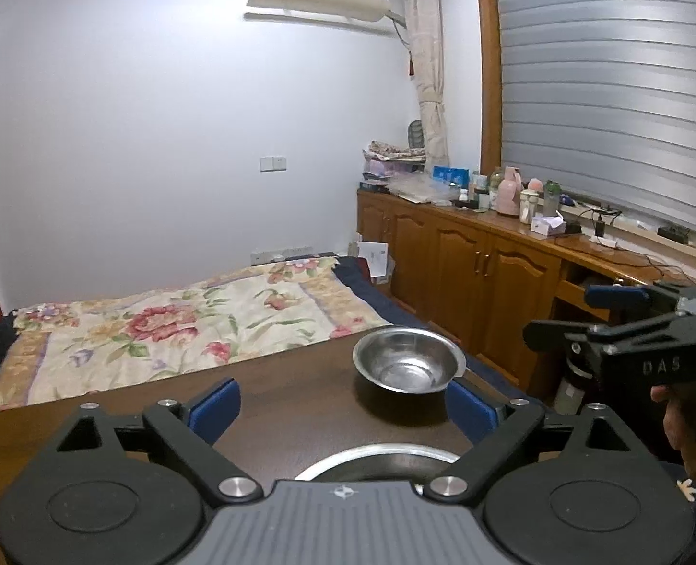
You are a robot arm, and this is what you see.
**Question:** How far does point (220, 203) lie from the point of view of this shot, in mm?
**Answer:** It's roughly 2028 mm from the lens.

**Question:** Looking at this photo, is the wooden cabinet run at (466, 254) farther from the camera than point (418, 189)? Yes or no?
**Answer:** No

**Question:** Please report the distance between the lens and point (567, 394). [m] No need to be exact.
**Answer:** I'd say 1.33 m.

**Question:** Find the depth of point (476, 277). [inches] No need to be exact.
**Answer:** Around 61 in.

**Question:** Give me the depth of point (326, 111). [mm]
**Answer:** It's roughly 2122 mm from the lens.

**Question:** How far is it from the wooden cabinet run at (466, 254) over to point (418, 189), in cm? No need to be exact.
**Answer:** They're about 55 cm apart.

